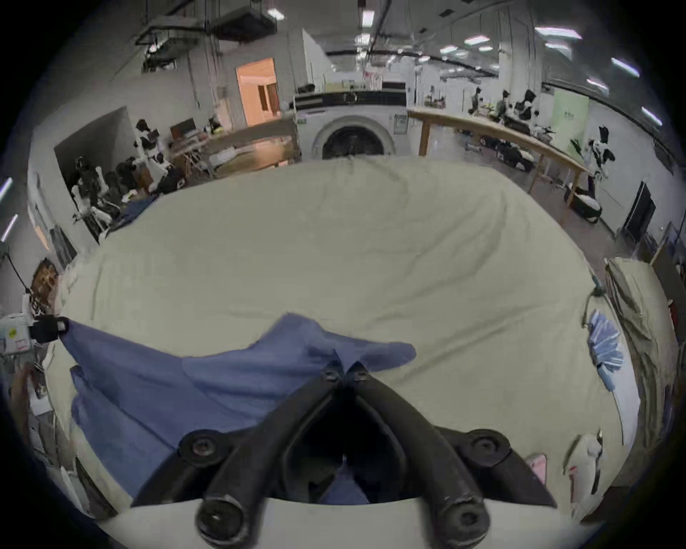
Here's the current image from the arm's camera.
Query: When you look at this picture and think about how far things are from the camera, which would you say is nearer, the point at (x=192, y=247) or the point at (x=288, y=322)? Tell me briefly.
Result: I'd say the point at (x=288, y=322).
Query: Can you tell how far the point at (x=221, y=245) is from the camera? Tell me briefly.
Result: The depth is 373 millimetres.
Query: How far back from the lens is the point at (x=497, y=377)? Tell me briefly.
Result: I'd say 176 millimetres.
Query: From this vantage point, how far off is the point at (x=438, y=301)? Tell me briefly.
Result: I'd say 253 millimetres.
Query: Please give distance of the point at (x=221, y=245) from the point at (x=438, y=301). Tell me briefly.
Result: The distance is about 411 millimetres.
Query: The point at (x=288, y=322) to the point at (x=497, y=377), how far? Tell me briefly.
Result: roughly 270 millimetres
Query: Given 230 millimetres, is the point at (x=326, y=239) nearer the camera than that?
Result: no
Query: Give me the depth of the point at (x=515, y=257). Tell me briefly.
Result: 294 millimetres.
